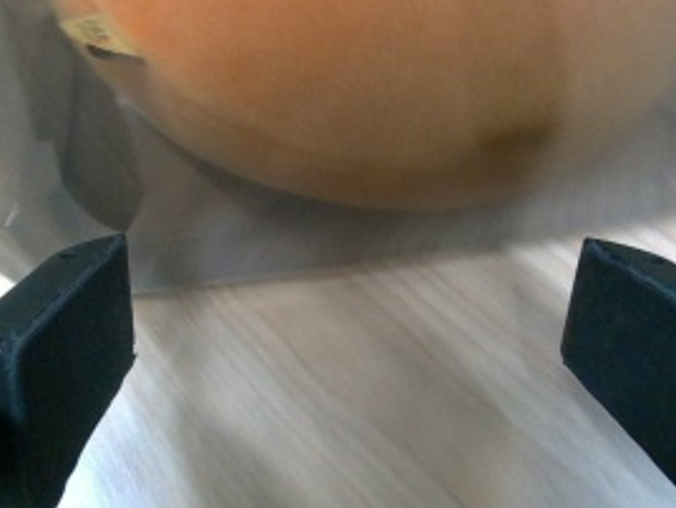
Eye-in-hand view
- How far into the scene is the spot at pixel (478, 433), counting from the camera, in cm?
- Roughly 12 centimeters.
- The spot at pixel (119, 265) and the spot at pixel (451, 335): which of them is farther from the lens?
- That would be the spot at pixel (451, 335).
- How far off is the spot at pixel (162, 252) from whoever took this picture, in cm?
- Approximately 12 centimeters.
- Is the spot at pixel (395, 499) out past 4 centimeters from the camera?
- Yes.
